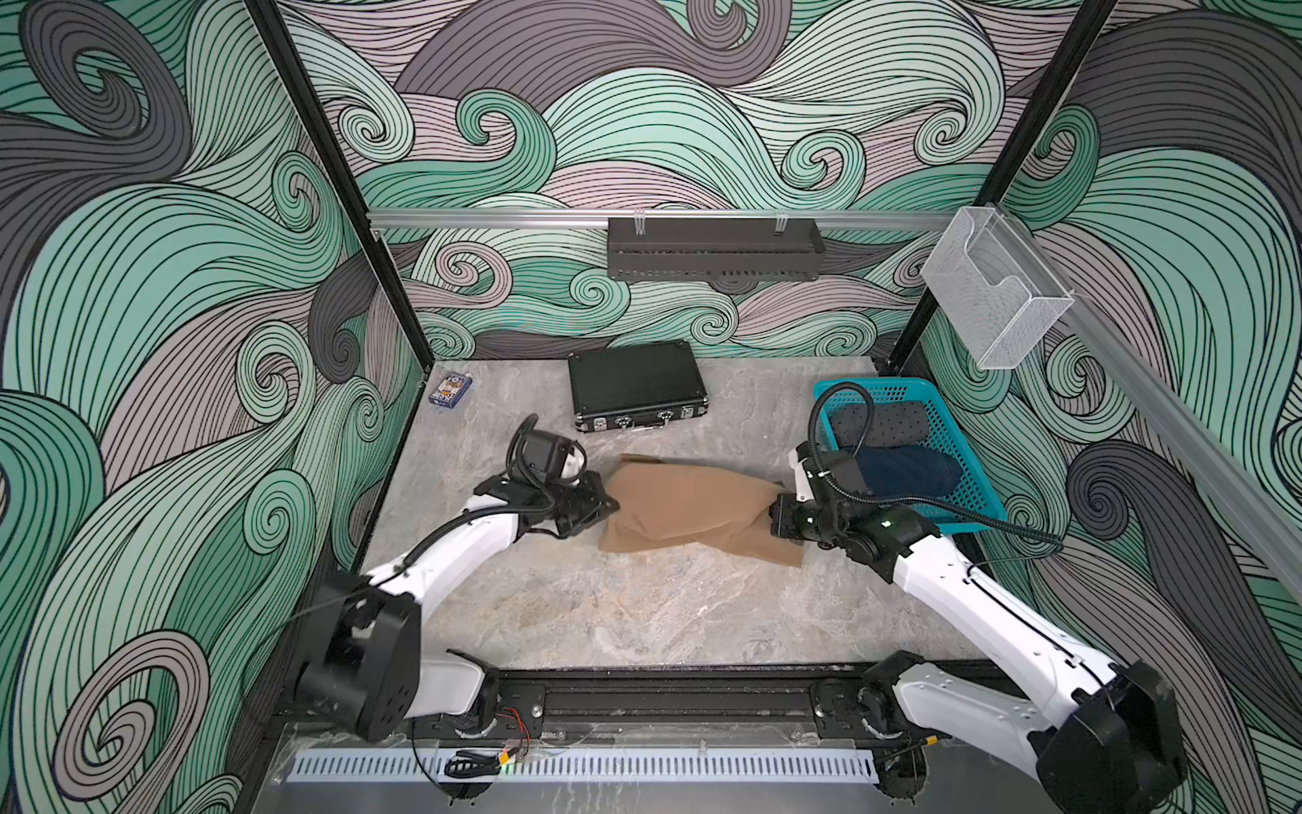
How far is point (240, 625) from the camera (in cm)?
69.8
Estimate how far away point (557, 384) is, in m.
1.196
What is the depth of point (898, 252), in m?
1.049
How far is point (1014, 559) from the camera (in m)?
0.898
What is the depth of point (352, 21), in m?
0.732
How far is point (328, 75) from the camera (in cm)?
79.5
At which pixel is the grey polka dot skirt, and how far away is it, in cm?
(892, 423), 103.0 cm
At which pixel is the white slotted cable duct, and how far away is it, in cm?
(302, 766), 71.3 cm
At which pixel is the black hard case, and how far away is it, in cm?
(642, 386), 112.5 cm
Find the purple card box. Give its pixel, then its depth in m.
(451, 389), 1.162 m
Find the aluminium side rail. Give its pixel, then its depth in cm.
(1209, 447), 57.4 cm
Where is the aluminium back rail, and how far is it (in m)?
(380, 219), 0.970 m
